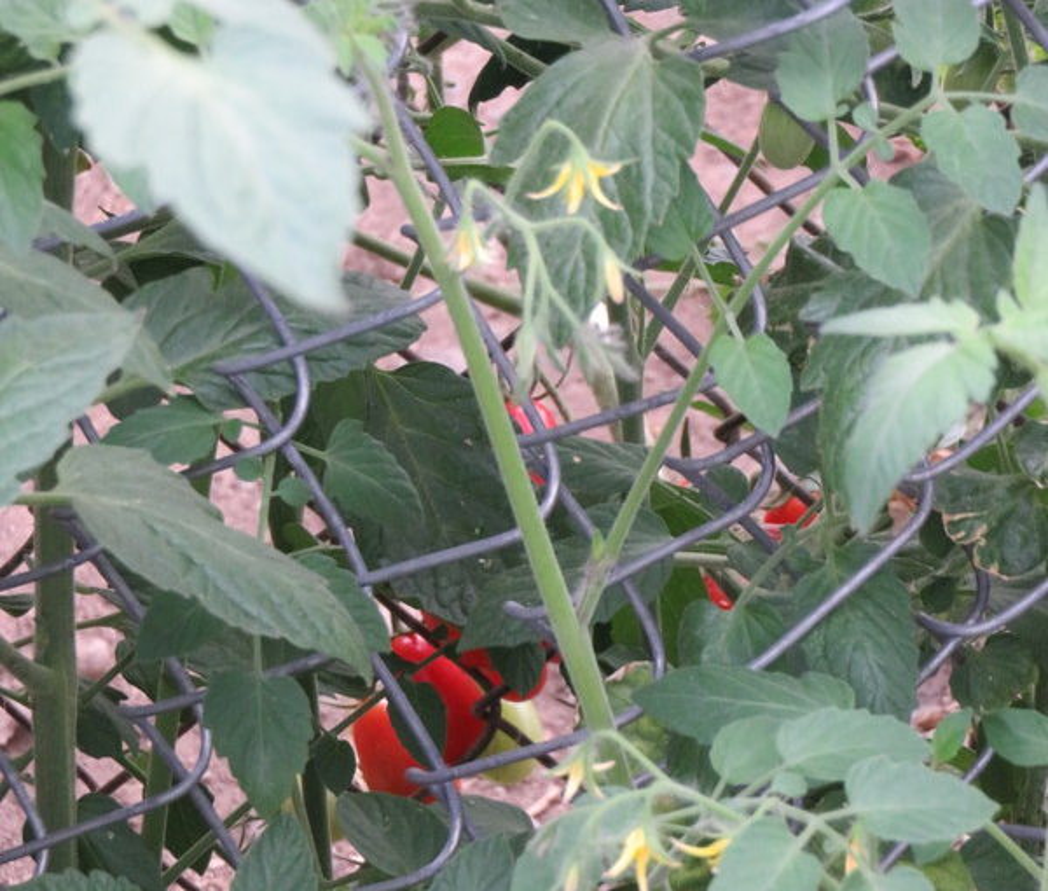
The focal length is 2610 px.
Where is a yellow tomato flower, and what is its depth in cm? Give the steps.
Pixel: (580, 182)
Opposite edges: (528, 193), (620, 168)
Size in pixels = √((620 - 528)² + (193 - 168)²) = 95 px
Real size ≈ 2.0 cm
Distance = focal length × real size / size in pixels = 2610 × 2.0 / 95 = 54.9 cm
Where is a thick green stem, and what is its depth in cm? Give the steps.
Pixel: (496, 432)
Opposite edges: (365, 65), (601, 725)
Size in pixels = √((601 - 365)² + (725 - 65)²) = 701 px
Real size ≈ 15.1 cm
Distance = focal length × real size / size in pixels = 2610 × 15.1 / 701 = 56.2 cm
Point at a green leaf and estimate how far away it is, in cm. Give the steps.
Pixel: (201, 551)
Opposite edges: (62, 460), (369, 663)
Size in pixels = √((369 - 62)² + (663 - 460)²) = 368 px
Real size ≈ 8.3 cm
Distance = focal length × real size / size in pixels = 2610 × 8.3 / 368 = 58.9 cm
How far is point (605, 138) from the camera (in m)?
0.628
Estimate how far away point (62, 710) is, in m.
0.748
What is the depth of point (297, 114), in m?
0.393
